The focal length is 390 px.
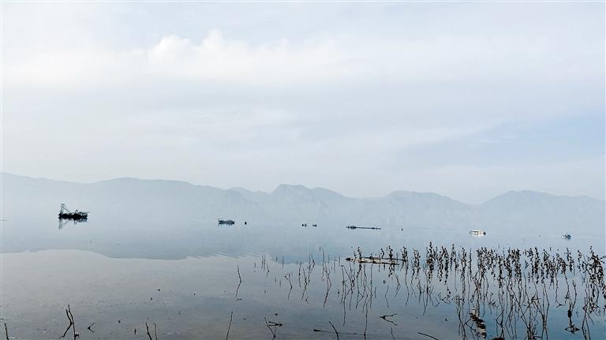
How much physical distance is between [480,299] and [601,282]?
13.5 metres

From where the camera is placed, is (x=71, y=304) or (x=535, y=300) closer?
(x=71, y=304)

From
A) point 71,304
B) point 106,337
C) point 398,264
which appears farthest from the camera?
point 398,264

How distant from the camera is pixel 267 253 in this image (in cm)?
6956

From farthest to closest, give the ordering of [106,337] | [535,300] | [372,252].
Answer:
[372,252]
[535,300]
[106,337]

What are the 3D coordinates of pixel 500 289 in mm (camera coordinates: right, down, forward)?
(19804, 11938, 38625)

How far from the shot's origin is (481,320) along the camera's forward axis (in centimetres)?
2742

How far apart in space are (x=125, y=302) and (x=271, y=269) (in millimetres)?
22697

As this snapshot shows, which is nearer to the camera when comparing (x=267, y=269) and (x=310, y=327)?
(x=310, y=327)

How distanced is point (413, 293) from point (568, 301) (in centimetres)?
1383

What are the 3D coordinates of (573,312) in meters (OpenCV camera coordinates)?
(21.91, 11.58, 31.25)

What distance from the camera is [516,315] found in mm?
29406

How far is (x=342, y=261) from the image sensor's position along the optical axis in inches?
2315

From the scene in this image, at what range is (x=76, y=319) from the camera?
78.4 ft

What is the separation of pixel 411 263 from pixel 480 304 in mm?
23171

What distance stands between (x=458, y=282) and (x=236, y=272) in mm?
25403

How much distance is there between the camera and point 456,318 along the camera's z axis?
1116 inches

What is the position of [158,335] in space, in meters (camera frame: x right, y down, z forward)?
(-8.04, 9.25, 21.53)

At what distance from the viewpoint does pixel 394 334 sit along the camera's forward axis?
23.7 m

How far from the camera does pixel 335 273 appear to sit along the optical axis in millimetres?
46781

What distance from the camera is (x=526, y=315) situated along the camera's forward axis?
29562mm

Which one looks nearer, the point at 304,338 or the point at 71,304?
the point at 304,338

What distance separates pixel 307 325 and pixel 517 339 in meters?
12.8
